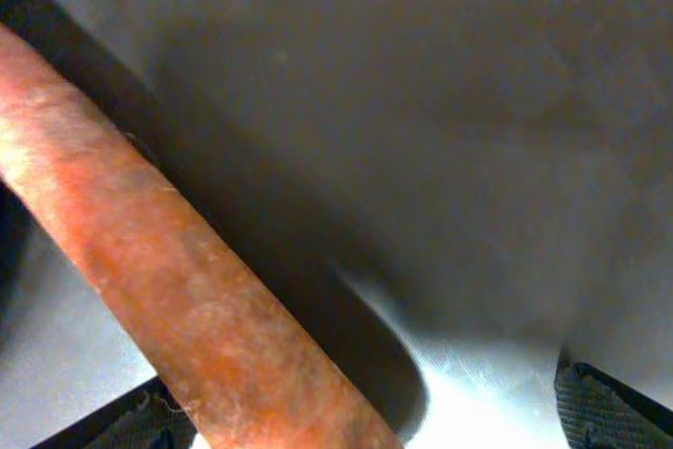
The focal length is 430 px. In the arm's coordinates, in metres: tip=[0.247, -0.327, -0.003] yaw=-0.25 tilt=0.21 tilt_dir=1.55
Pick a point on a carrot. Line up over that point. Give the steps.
Carrot: at (285, 419)
Going straight down, the gripper lands at: (370, 388)
Gap right in the picture ≈ -0.013 m
Gap up in the picture ≈ 0.010 m, ignoring height (the point only appears below the landing spot because of the viewpoint)
Picture right, in the arm's axes = (cos(yaw), sin(yaw)) = (cos(-0.25), sin(-0.25)) = (0.969, -0.247)
Picture up, in the arm's axes = (-sin(yaw), cos(yaw)) = (0.247, 0.969)
Move = gap right × picture right + gap up × picture up = -0.013 × (0.969, -0.247) + 0.010 × (0.247, 0.969) = (-0.010, 0.013) m
New position = tip + move = (0.247, -0.327) + (-0.010, 0.013) = (0.237, -0.314) m
Distance to move = √((-0.010)² + 0.013²) = 0.016 m
Lined up already (within 0.02 m)? 0.016 < 0.02, so yes
